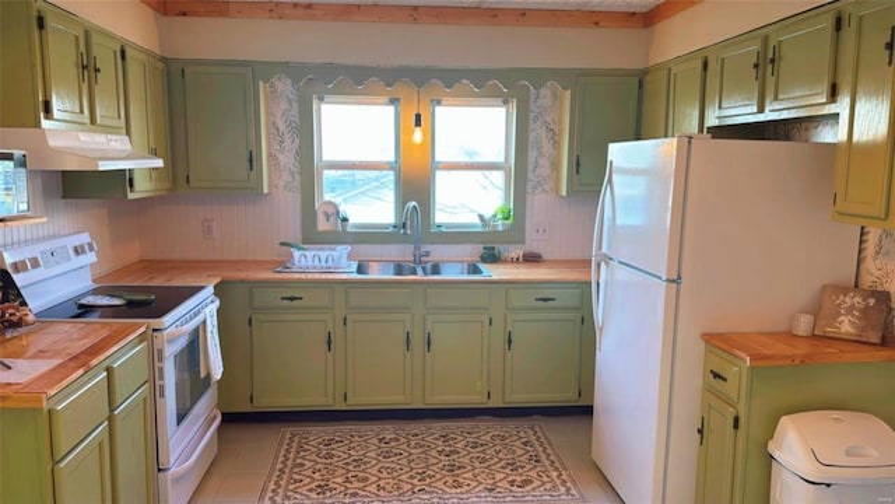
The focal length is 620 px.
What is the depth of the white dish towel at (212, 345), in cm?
311.0
